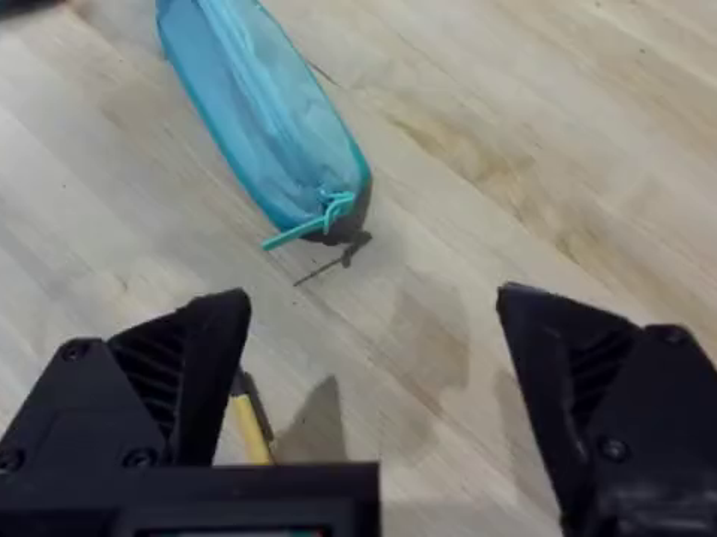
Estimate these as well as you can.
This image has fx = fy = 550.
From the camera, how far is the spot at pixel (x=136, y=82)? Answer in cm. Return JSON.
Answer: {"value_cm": 42}
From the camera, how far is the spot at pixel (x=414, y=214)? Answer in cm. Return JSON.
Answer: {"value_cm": 38}
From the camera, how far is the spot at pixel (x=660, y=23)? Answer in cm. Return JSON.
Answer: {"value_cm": 42}
